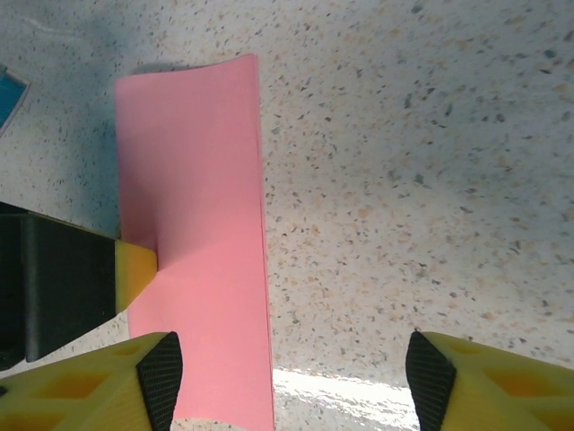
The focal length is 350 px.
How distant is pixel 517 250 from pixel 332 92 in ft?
0.323

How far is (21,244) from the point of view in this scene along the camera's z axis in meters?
0.138

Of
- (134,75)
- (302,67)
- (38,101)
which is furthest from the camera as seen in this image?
(38,101)

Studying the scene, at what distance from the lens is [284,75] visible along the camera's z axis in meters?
0.169

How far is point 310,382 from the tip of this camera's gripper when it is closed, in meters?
0.088

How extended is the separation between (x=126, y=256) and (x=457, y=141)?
6.07 inches

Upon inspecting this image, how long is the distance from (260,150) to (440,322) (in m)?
0.113

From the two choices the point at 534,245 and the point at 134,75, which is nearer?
the point at 534,245

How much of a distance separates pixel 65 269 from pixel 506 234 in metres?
0.176

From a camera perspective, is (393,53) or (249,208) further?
(249,208)

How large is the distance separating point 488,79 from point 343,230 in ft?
0.263

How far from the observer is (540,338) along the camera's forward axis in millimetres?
124

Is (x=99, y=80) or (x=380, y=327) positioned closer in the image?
(x=380, y=327)

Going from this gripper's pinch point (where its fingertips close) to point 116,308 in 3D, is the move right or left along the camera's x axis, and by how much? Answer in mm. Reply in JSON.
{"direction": "left", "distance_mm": 82}

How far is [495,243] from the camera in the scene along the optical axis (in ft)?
0.424

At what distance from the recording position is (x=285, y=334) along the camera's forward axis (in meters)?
0.174

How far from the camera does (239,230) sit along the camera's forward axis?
0.186 m

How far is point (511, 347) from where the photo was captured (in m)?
0.128

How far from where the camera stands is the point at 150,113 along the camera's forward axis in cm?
21.5

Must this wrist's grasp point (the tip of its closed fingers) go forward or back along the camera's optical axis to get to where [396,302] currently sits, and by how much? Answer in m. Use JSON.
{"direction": "forward", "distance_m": 0.055}

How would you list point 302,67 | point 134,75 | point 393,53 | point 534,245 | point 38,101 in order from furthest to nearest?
1. point 38,101
2. point 134,75
3. point 302,67
4. point 393,53
5. point 534,245

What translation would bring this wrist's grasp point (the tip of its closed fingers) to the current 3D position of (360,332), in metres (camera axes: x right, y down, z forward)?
(0.031, 0.016, 0.063)

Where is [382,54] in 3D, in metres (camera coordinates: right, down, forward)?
(0.039, -0.069, 0.146)

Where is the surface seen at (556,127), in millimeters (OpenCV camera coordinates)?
(92, -32, 119)

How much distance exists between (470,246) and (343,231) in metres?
0.051

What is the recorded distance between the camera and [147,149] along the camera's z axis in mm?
217

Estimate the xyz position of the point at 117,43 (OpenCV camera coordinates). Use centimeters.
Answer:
(-11.2, -11.5, 22.7)
